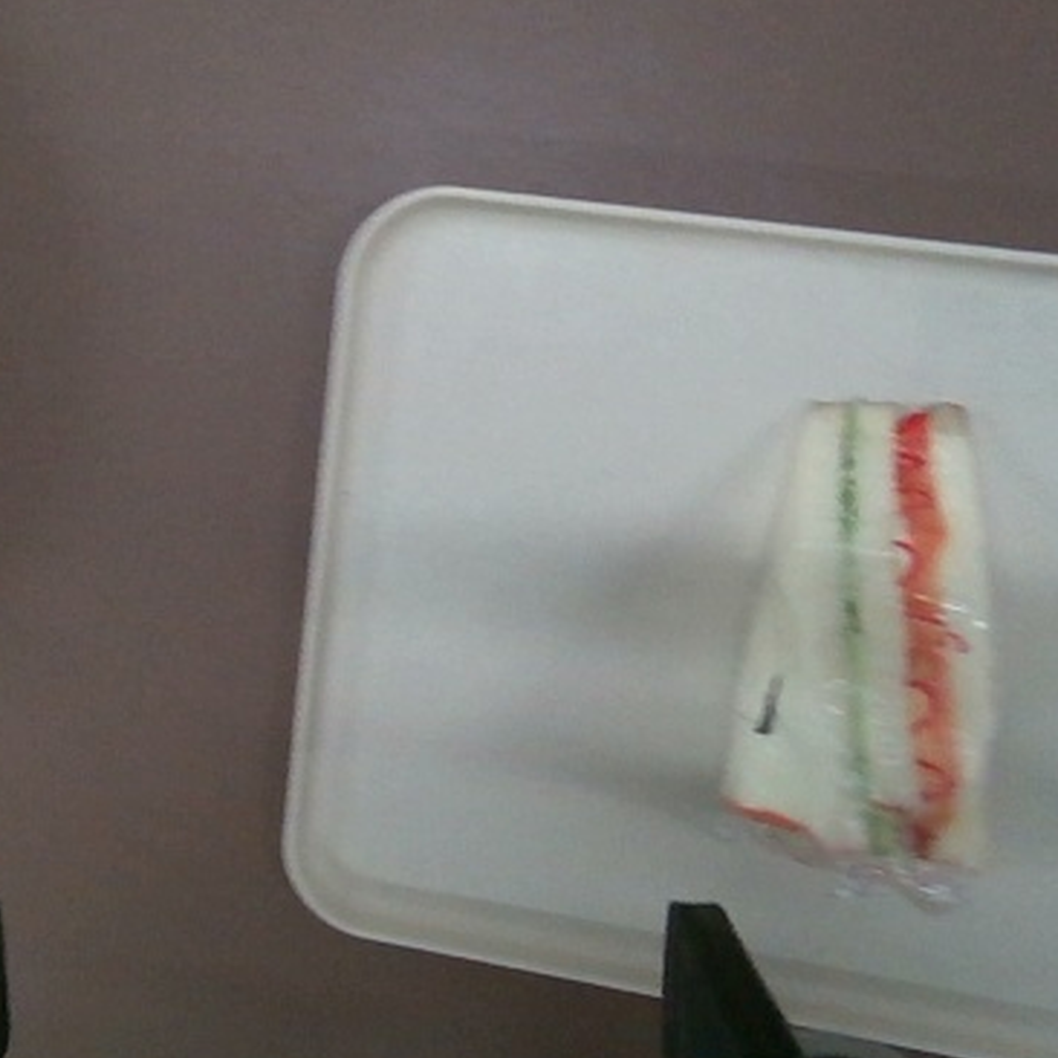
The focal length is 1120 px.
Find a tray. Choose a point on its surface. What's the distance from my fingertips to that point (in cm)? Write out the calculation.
Where the fingertips would meet: at (343, 915), depth ≈ 16.3 cm
Tray: at (570, 383), depth ≈ 36.1 cm
Forward = object depth - fingertip depth = 36.1 - 16.3 = 19.8 cm
Right of the fingertips ≈ 5.8 cm
Down from the fingertips ≈ -10.8 cm
Total distance = √(forward² + right² + down²) = √(19.8² + 5.8² + (-10.8)²) = 23.3 cm
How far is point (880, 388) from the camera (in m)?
0.345
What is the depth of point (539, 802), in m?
0.392
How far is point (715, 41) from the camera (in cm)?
33.6
